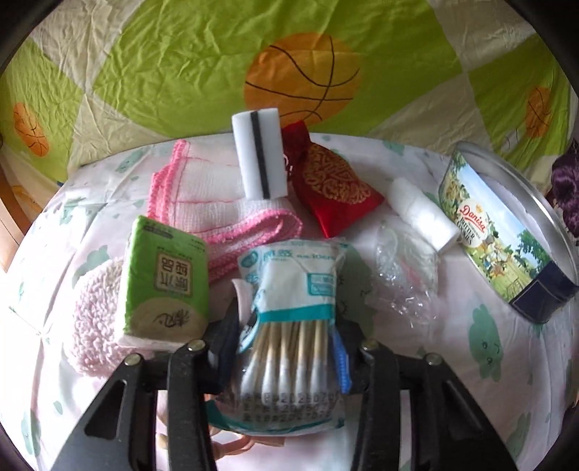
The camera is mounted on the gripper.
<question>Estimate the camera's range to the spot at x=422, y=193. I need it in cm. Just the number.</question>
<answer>17.1</answer>
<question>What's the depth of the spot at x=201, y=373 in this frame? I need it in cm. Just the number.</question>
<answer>6.7</answer>
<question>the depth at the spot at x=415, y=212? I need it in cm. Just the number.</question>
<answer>16.6</answer>
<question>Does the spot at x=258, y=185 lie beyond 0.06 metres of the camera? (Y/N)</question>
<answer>Y</answer>
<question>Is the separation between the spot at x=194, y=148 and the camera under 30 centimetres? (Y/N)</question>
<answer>Y</answer>
